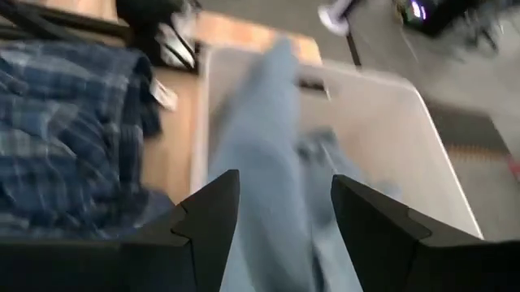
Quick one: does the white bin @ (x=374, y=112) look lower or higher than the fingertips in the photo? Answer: higher
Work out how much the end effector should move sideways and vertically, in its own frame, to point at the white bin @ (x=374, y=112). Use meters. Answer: 0.165 meters right, then 0.035 meters down
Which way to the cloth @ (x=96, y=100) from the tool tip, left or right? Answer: left
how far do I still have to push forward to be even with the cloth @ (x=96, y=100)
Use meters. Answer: 0.240 meters
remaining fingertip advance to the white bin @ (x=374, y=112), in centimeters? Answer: 29.4 centimeters
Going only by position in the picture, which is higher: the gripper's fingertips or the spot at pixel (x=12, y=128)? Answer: the spot at pixel (x=12, y=128)
